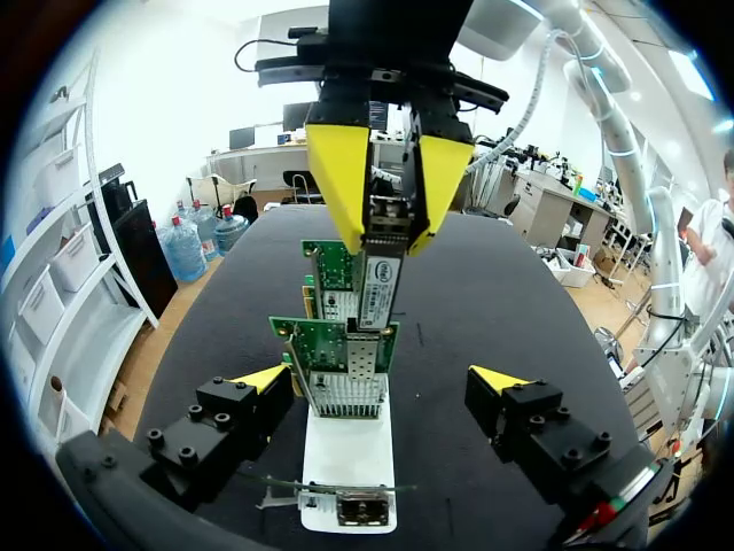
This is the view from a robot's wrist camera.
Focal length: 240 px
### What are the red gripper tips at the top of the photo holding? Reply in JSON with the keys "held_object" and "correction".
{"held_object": "a small metal module with a white label", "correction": "the gripper tips are yellow, not red"}

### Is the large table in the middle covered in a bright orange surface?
No, it's dark grey.

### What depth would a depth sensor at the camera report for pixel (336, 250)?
roughly 17.6 cm

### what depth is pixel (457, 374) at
roughly 25.6 cm

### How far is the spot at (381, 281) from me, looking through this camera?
roughly 9.6 cm

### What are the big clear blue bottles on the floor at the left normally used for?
They are normally used to hold drinking water, often for a water dispenser.

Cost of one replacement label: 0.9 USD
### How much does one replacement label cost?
One replacement label costs 0.9 USD.

